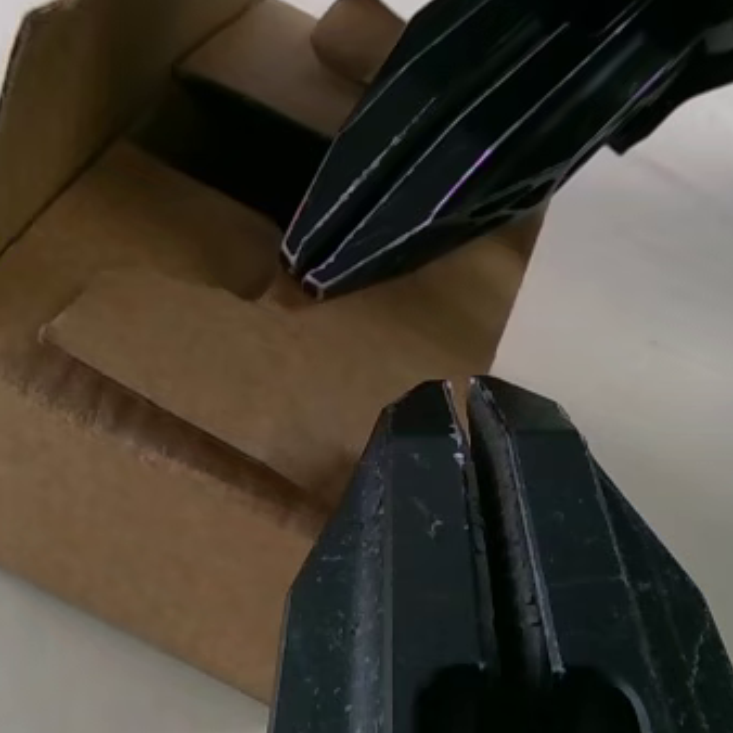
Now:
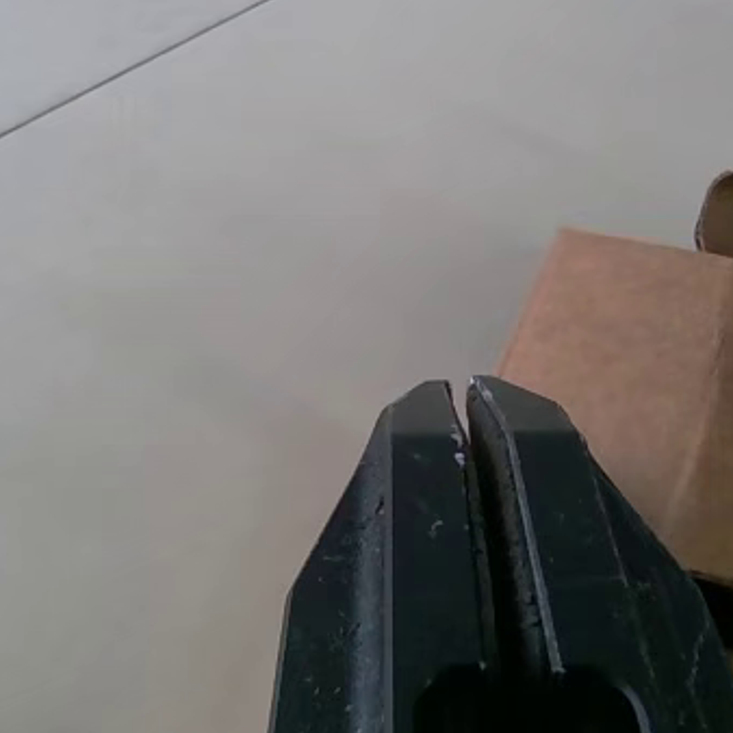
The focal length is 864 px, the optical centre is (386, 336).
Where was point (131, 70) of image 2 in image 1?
out of view
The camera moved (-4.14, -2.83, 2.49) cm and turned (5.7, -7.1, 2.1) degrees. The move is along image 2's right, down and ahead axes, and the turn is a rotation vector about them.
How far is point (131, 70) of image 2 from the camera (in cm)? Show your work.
Same point in image 1: out of view, so can't triangulate
Estimated depth ≈ 25.5 cm
